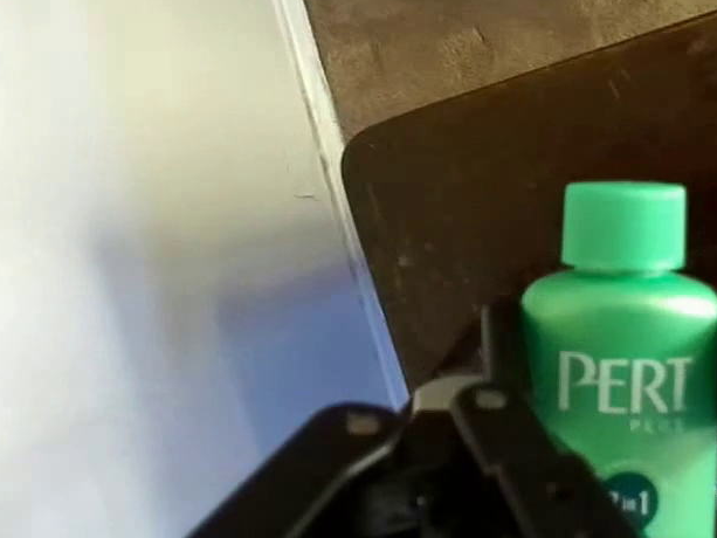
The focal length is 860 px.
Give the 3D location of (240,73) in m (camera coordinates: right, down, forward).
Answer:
(-0.148, -0.250, 1.117)

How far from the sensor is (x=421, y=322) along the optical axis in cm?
59.3

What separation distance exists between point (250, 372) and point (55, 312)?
30.1 centimetres

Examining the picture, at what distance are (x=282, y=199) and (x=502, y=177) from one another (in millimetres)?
610

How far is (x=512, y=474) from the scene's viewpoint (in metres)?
0.10

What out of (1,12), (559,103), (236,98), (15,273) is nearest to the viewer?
(559,103)

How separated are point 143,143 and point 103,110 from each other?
59mm

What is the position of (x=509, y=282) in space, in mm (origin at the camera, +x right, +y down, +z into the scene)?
(102, 9, 573)

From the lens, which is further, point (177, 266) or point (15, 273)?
point (177, 266)

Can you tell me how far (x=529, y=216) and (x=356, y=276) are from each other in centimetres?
77.5

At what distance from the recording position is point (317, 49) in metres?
1.40

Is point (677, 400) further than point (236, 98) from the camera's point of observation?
No

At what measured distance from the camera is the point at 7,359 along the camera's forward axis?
0.61 meters

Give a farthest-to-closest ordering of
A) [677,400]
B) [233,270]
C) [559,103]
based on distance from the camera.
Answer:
[233,270]
[559,103]
[677,400]

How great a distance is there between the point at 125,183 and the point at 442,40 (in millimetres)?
694

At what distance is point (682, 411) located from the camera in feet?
0.49

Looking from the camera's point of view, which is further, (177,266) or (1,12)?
(177,266)

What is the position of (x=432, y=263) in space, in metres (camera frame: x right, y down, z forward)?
(0.051, -0.004, 0.587)

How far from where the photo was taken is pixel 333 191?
1.33m

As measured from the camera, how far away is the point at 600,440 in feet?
0.49

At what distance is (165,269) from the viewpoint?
826mm

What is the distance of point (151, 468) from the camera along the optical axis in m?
0.73

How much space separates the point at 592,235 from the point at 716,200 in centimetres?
42.4
